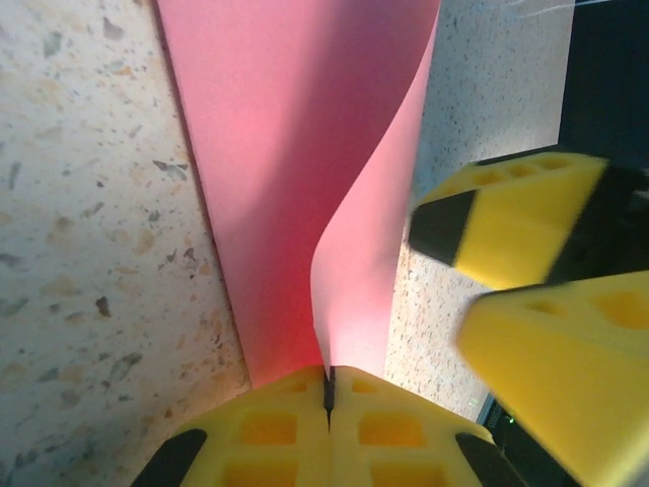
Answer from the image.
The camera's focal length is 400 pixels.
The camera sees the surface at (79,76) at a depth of 56 millimeters.
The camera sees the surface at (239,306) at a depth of 88 millimeters.
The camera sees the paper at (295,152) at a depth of 86 millimeters.
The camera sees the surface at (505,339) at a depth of 79 millimeters.
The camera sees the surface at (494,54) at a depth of 219 millimeters.
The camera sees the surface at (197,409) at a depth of 83 millimeters.
